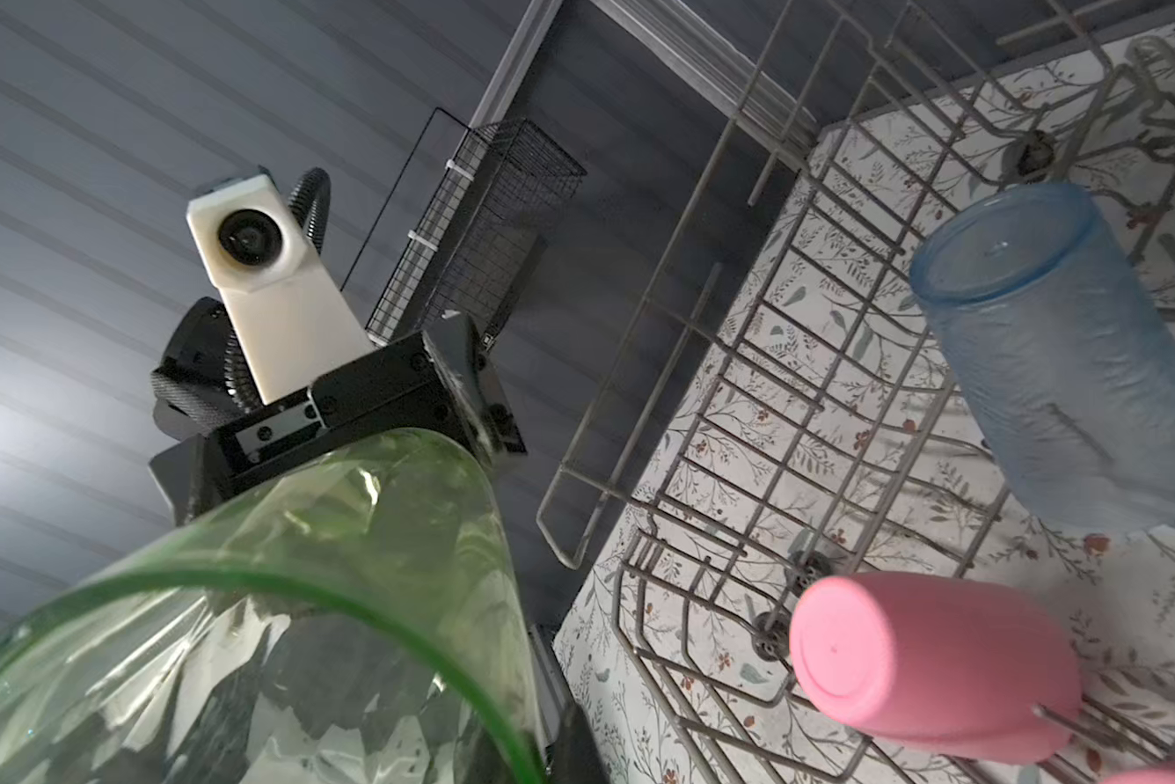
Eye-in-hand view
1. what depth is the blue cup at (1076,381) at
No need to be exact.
The depth is 24cm.
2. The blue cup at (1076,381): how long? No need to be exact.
close to 15cm
